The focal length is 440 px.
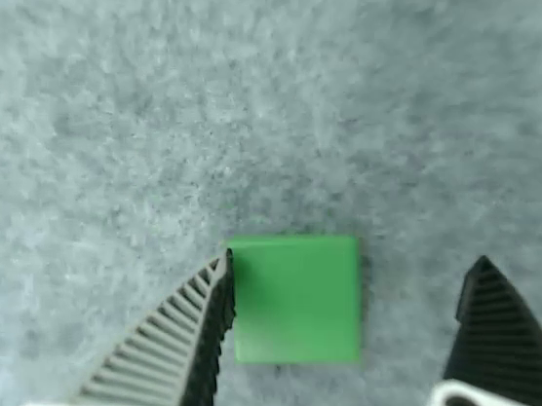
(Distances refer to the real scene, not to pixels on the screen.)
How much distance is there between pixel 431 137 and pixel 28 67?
116 millimetres

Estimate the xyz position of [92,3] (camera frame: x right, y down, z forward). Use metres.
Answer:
(-0.049, -0.055, 0.124)

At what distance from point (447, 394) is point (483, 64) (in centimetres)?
9.2

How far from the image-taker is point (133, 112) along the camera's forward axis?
0.127 metres

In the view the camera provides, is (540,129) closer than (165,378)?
No

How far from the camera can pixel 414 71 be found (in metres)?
0.124

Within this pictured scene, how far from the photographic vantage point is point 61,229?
0.435ft

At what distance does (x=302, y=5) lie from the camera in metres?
0.121

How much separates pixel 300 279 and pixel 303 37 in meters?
0.068

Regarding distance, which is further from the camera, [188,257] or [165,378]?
[188,257]

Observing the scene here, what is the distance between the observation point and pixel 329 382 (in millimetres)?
135

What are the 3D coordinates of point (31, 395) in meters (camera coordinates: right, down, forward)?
(-0.075, 0.061, 0.140)

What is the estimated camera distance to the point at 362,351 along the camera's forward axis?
13.4 cm

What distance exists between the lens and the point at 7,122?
5.09 inches

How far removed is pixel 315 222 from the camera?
0.129 meters

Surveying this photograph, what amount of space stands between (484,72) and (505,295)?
6.2 cm

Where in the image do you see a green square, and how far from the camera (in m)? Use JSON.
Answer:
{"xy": [295, 299], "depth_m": 0.125}
